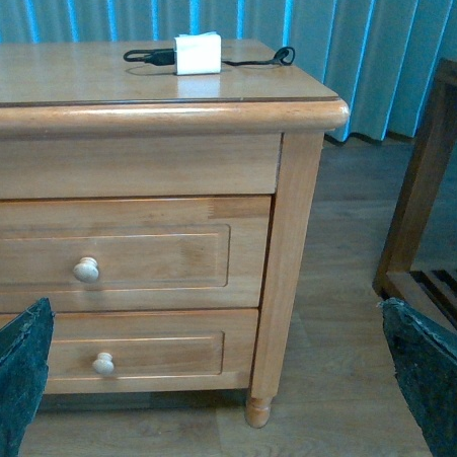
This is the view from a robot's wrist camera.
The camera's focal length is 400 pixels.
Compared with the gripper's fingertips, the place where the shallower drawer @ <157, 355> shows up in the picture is lower.
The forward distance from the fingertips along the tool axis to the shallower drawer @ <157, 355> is 27.7 cm.
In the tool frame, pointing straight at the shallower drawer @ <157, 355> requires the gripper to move down.
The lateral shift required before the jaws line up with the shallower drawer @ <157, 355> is 3.5 cm left.
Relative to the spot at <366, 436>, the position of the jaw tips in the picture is higher.
